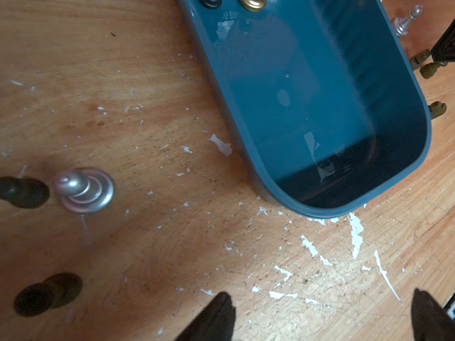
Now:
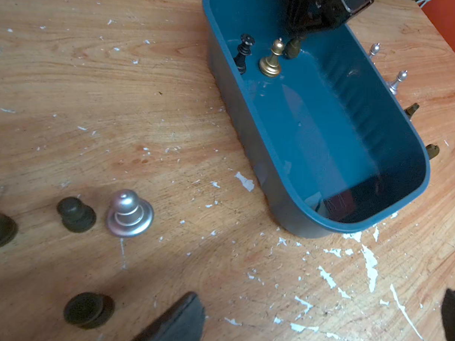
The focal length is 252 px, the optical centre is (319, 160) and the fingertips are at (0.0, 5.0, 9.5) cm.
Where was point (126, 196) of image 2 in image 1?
[70, 178]
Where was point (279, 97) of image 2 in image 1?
[263, 40]
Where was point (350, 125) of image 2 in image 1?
[348, 75]
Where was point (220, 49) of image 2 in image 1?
out of view
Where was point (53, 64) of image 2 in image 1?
out of view
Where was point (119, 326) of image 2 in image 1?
[88, 302]
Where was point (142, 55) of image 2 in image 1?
out of view
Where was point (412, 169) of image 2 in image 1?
[411, 140]
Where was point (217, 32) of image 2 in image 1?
out of view
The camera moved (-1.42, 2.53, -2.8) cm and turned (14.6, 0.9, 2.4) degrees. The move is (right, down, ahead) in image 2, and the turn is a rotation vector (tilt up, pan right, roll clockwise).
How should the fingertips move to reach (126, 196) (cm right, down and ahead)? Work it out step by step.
Same point in image 1: (70, 178)
Lens distortion: small
Without the rotation = (70, 178) rotated by (-14.6, -0.9, -2.4) degrees = (49, 258)
Parallax in x = 49 - 126 = -77 px
Pixels from centre = 49 - 319 = -270 px
Depth = (focal length * move right - pixels from centre * move ahead) / parallax = (252 * (-1.42) - (-270) * (-2.8)) / (-77) = (-357.84 - 756) / (-77) = -1113.84 / (-77) = 14.5 cm
Right of the camera ~ -11.2 cm
Down from the camera ~ 1.9 cm
From the fingertips = (right, down, depth) - fingertips = (-11.2, 1.9, 14.5) - (0.0, 5.0, 9.5) = (-11.2, -3.1, 5.0) cm
Between the fingers? no
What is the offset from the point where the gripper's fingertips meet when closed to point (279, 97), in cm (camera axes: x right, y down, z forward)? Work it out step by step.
Same point in image 1: (263, 40)
Lens distortion: small
Without the rotation = (263, 40) rotated by (-14.6, -0.9, -2.4) degrees = (260, 114)
Parallax in x = 260 - 279 = -19 px
Pixels from centre = 260 - 319 = -59 px
Depth = (focal length * move right - pixels from centre * move ahead) / parallax = (252 * (-1.42) - (-59) * (-2.8)) / (-19) = (-357.84 - 165.2) / (-19) = -523.04 / (-19) = 27.5 cm
Right of the camera ~ -4.4 cm
Down from the camera ~ -6.5 cm
From the fingertips = (right, down, depth) - fingertips = (-4.4, -6.5, 27.5) - (0.0, 5.0, 9.5) = (-4.4, -11.5, 18.0) cm
Between the fingers? no
